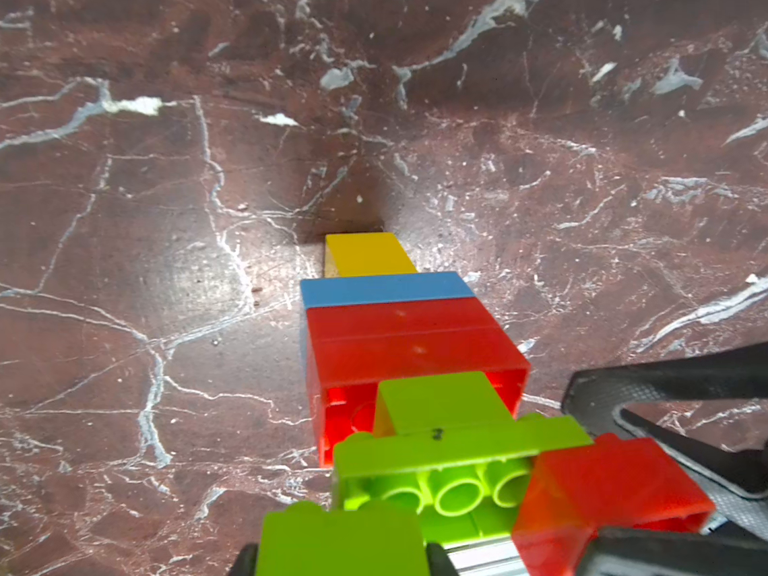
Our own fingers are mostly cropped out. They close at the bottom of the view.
From this vantage point, how far off is the lime green lego brick at pixel (447,400)?
[1] 43 millimetres
[2] 60 millimetres
[3] 85 millimetres
[4] 120 millimetres
-> 4
Camera view: the lime green lego brick at pixel (447,400) left or right of the gripper?
[1] left
[2] right
-> 2
Need to align with the yellow brick at pixel (358,254): what's my horizontal and vertical correction? Report lengths in mm.
-> 7 millimetres to the right; 19 millimetres up
What distance along the pointing axis separates the jaws from the yellow brick at pixel (358,254)?
[1] 85 millimetres
[2] 119 millimetres
-> 2
Compute the up-down displacement of the lime green lego brick at pixel (447,400) from the gripper's pointing axis in the gripper frame. Report lengths in mm.
-> 13 millimetres up
